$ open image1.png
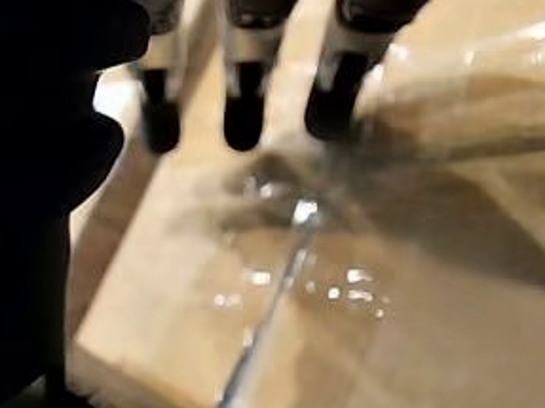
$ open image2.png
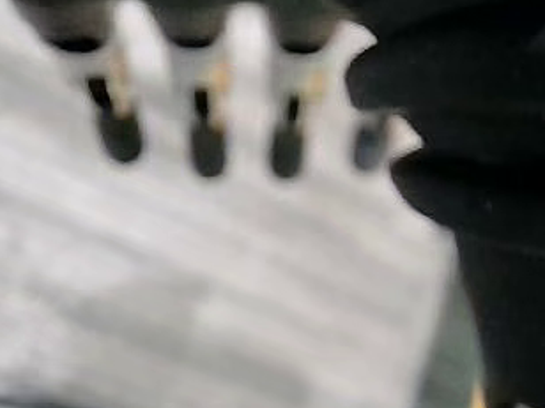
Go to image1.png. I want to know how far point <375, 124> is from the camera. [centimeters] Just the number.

20.1

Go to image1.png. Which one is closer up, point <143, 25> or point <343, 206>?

point <143, 25>

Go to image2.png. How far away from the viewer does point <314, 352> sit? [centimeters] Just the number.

63.9

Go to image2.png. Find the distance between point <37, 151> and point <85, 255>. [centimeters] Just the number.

12.4

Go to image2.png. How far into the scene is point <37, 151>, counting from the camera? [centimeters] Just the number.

57.2

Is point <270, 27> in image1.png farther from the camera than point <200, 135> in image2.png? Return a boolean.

false

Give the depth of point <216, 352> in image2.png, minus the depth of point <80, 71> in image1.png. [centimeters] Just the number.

53.1

